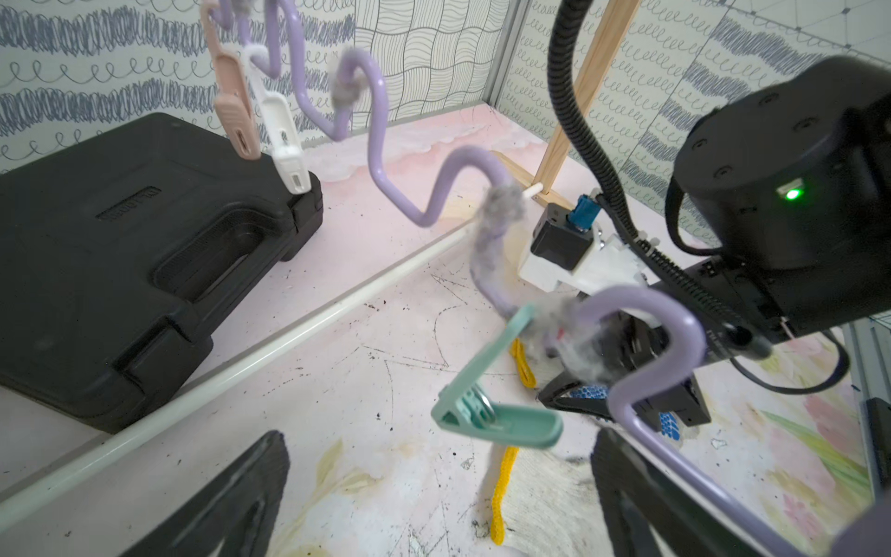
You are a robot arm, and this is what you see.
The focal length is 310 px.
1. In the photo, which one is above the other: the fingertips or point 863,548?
the fingertips
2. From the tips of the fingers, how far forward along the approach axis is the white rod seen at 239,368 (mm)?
approx. 106mm
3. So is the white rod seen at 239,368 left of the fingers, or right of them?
left
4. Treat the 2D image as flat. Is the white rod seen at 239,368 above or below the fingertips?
above
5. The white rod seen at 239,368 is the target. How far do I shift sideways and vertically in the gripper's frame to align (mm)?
141mm left and 69mm down
